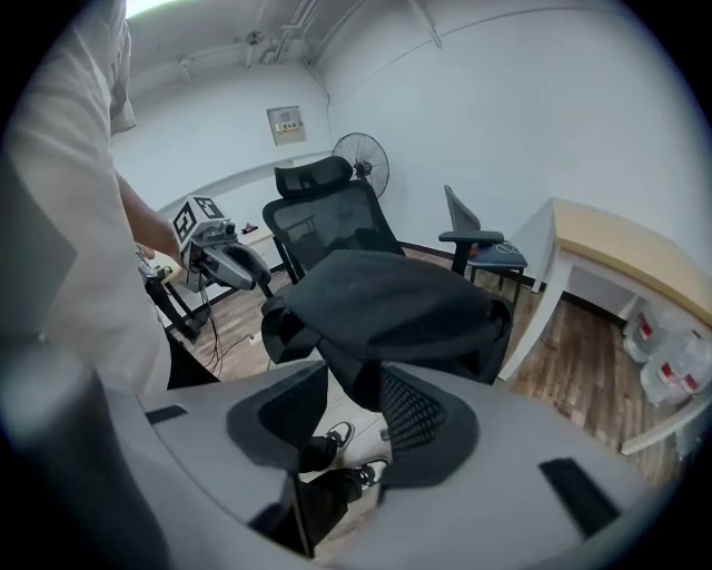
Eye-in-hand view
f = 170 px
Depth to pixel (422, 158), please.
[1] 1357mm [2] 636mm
[1] 1357mm
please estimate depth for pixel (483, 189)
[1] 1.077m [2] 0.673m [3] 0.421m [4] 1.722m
[1] 1.077m
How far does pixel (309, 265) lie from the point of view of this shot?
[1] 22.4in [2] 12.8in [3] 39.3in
[1] 22.4in
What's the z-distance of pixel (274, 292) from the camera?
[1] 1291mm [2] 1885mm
[2] 1885mm
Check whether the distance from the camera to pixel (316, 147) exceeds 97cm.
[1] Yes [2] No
[1] Yes
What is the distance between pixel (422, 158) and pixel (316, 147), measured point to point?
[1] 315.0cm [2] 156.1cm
[2] 156.1cm
